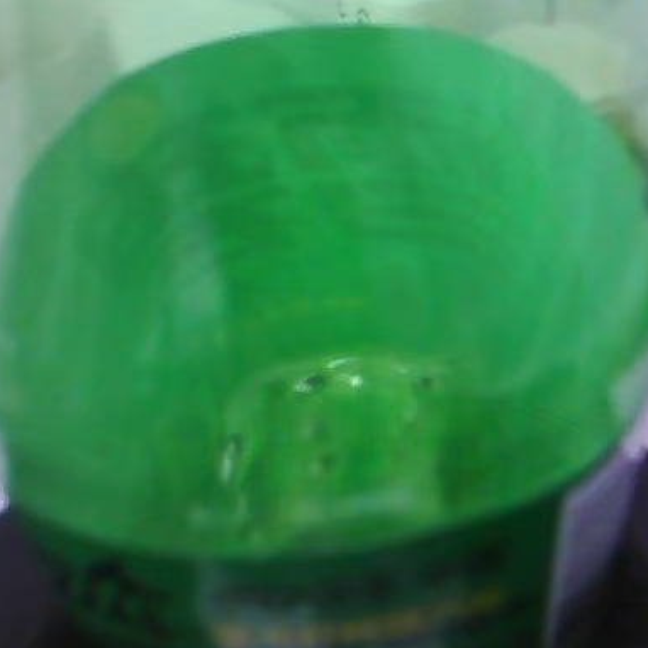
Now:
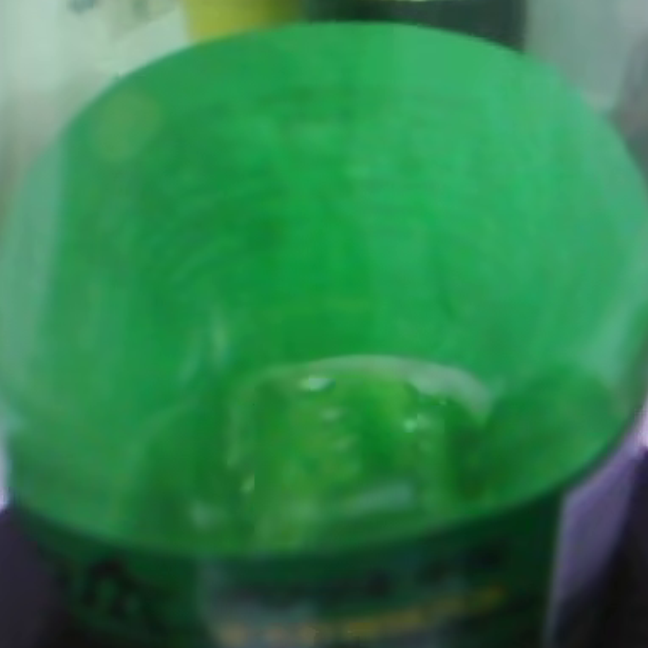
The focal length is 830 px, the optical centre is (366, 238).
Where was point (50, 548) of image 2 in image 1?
on the gripper
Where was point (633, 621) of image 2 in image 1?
on the gripper
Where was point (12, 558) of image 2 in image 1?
on the gripper
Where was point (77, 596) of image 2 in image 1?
on the gripper
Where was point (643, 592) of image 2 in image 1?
on the gripper
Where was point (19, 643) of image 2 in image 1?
on the gripper
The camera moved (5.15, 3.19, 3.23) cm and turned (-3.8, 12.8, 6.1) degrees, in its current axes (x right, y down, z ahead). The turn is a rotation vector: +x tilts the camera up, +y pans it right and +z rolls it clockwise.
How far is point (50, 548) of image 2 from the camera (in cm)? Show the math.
Match in image 1: it moves with the camera, so can't triangulate
Depth ~ 7.2 cm
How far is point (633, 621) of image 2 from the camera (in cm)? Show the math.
Match in image 1: it moves with the camera, so can't triangulate
Depth ~ 6.5 cm
